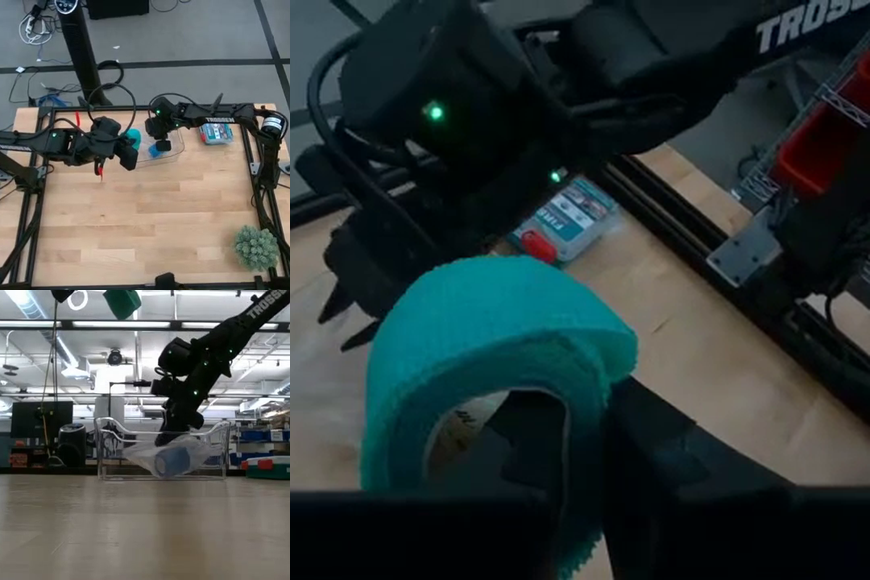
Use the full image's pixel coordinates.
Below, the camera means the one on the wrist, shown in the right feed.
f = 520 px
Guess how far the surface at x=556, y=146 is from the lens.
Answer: 25.9 cm.
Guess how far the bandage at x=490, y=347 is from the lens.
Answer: 8.2 cm.
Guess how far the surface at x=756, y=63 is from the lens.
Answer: 28.6 cm.
